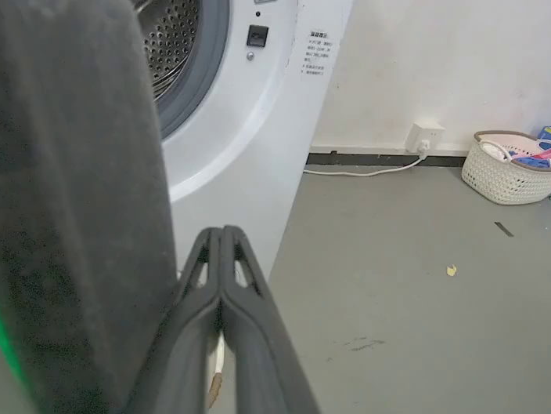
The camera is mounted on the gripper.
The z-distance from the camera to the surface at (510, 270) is 39.2 inches.
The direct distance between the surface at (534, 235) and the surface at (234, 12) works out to 43.9 inches.
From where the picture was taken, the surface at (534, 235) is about 45.3 inches away.
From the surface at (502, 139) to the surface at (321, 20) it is 43.6 inches.
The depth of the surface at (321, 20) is 16.4 inches.
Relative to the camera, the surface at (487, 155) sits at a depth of 48.9 inches.
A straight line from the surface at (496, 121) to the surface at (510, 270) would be 23.0 inches long.
